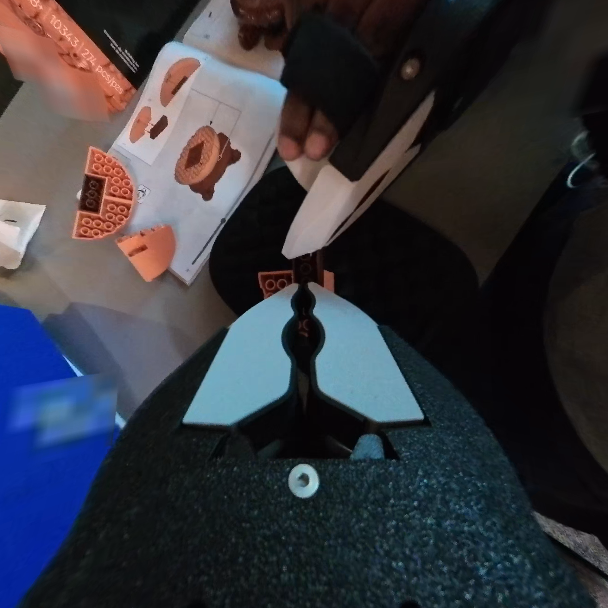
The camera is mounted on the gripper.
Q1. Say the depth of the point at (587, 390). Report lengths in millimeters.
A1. 162 mm

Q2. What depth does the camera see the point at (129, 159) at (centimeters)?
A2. 25.8 cm

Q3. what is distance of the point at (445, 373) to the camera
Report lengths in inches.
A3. 6.2 in

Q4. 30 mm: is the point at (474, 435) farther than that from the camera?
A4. yes

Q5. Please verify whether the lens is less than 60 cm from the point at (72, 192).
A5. yes

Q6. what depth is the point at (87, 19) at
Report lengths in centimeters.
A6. 21.7 cm

